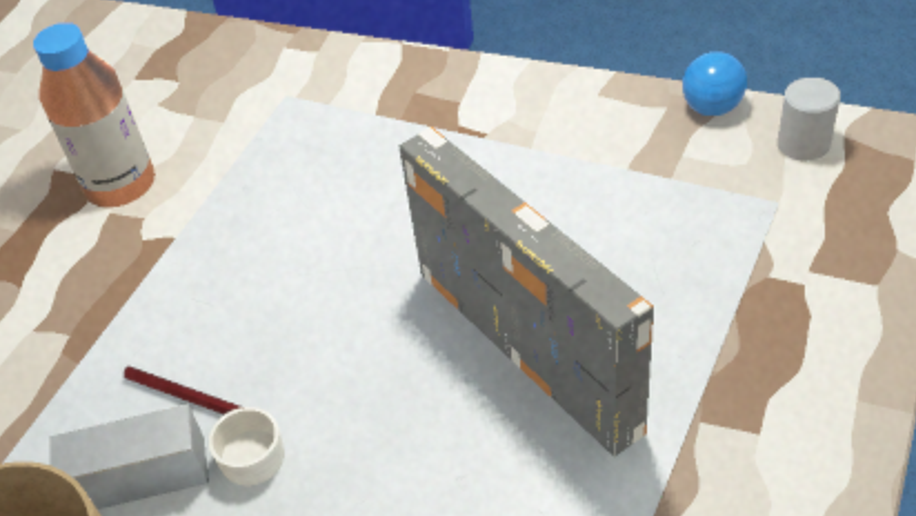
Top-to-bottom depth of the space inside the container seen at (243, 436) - 1.8 centimetres
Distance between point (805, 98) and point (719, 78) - 5.6 centimetres
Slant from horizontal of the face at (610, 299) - 0°
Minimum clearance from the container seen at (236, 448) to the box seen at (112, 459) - 0.6 centimetres
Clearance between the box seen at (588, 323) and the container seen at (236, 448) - 12.9 centimetres
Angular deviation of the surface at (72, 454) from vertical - 90°
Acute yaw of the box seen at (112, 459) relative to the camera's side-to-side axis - 13°
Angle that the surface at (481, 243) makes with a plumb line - 0°
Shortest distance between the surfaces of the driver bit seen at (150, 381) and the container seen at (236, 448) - 0.6 centimetres
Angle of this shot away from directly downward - 43°
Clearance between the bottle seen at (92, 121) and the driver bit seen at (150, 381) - 14.8 centimetres
